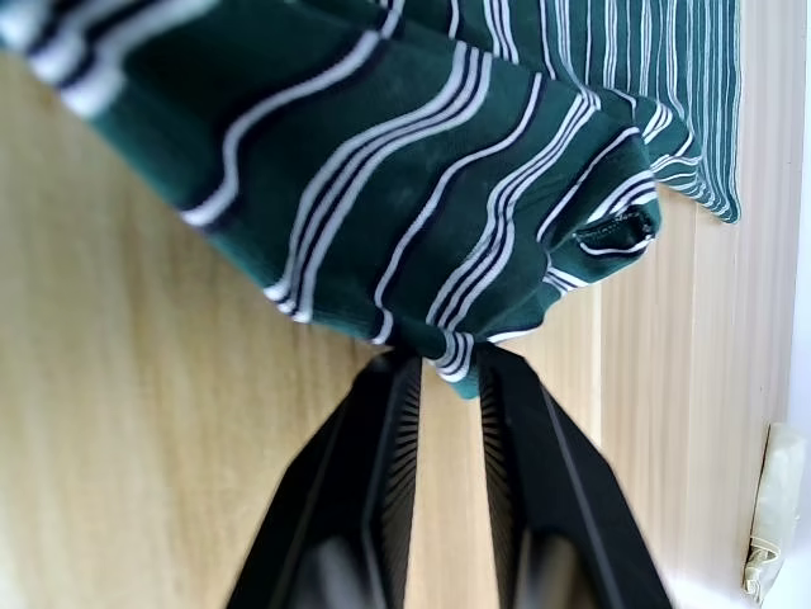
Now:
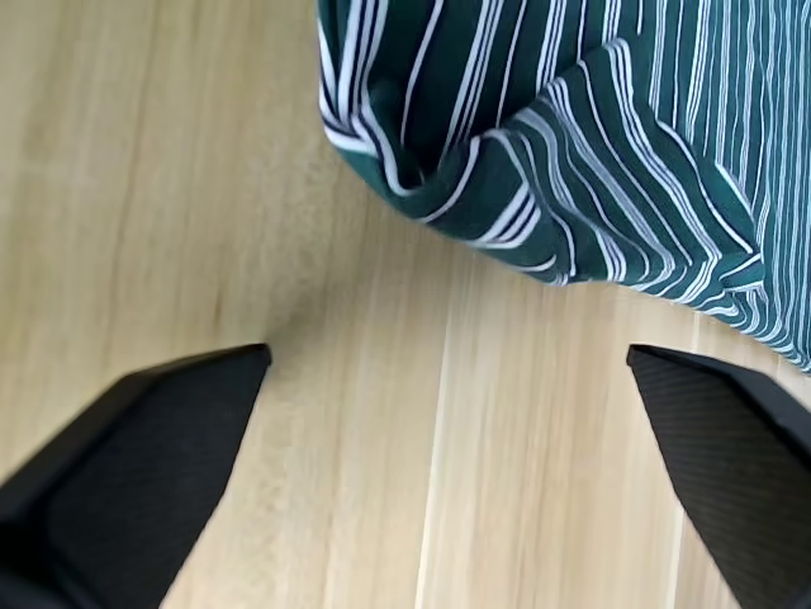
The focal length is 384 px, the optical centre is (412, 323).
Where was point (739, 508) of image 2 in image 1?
on the gripper
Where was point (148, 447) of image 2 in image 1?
on the gripper
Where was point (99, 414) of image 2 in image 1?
on the gripper
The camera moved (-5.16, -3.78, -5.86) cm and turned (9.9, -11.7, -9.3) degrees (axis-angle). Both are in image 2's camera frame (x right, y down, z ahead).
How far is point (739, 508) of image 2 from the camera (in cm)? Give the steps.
In image 1: it moves with the camera, so can't triangulate
Estimated depth ≈ 6.6 cm
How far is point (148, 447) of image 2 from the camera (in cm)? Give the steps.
In image 1: it moves with the camera, so can't triangulate
Estimated depth ≈ 6.2 cm
